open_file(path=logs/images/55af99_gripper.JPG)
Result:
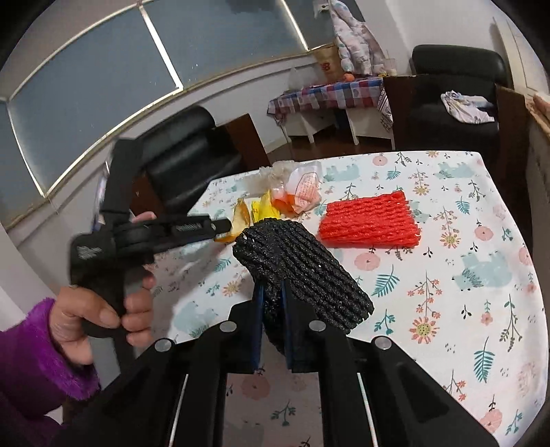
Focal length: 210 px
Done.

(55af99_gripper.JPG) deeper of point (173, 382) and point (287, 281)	Point (287, 281)
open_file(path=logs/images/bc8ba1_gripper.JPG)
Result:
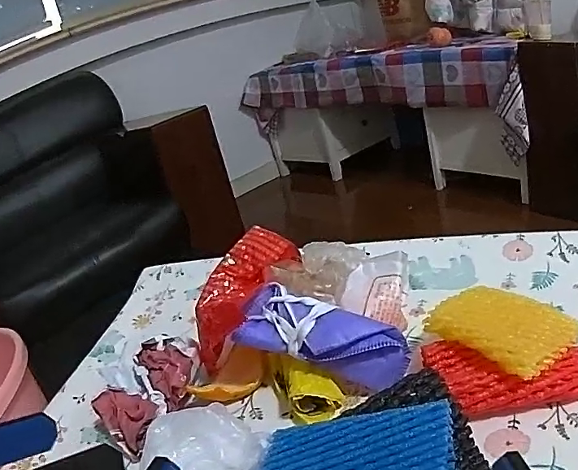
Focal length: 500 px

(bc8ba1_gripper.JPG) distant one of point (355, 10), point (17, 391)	Point (355, 10)
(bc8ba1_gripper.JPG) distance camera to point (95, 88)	1.665 m
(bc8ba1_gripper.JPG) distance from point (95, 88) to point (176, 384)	1.642 m
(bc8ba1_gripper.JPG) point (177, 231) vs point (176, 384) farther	Point (177, 231)
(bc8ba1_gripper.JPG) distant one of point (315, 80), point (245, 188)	Point (245, 188)
